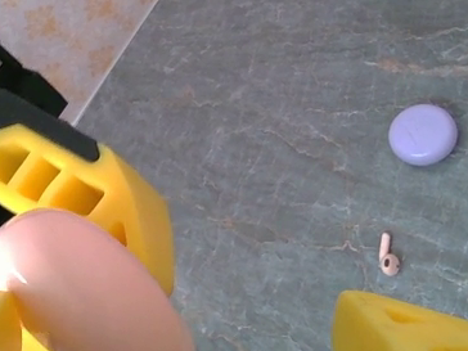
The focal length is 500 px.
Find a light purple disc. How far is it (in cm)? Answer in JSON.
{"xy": [423, 134], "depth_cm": 38.3}
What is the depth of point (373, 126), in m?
0.434
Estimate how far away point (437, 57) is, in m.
0.420
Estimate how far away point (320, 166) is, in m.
0.453
